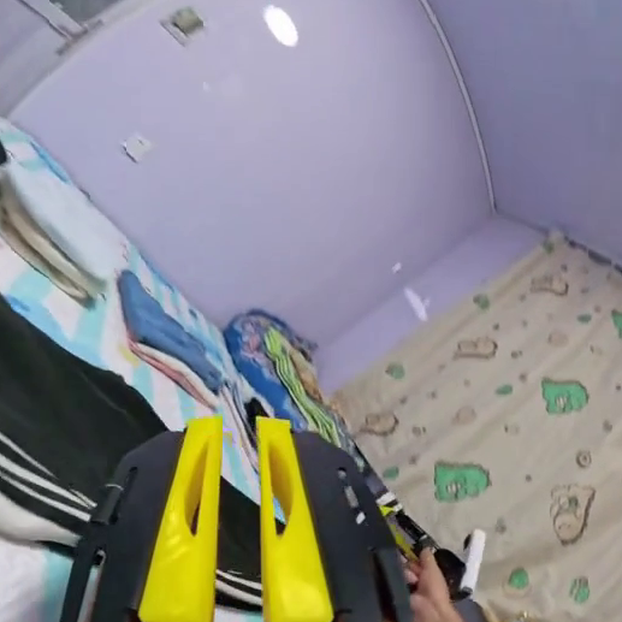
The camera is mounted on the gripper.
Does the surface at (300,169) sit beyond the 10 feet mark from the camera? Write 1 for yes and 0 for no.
0
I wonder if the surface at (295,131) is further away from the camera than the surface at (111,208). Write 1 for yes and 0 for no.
1
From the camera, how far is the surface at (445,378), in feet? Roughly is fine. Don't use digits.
Six feet
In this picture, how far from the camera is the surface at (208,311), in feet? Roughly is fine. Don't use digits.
Seven feet
